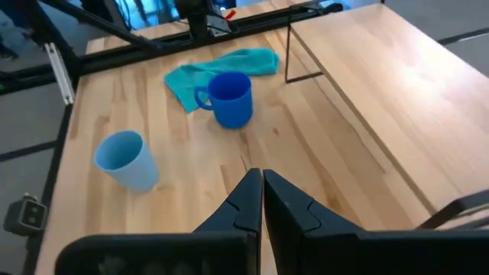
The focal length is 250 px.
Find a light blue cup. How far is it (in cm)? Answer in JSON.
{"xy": [112, 155], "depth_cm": 41.8}
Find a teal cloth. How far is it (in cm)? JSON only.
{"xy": [250, 61], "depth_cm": 61.6}
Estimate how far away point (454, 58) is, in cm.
37.7
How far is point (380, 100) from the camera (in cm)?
34.2
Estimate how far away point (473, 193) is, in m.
0.252
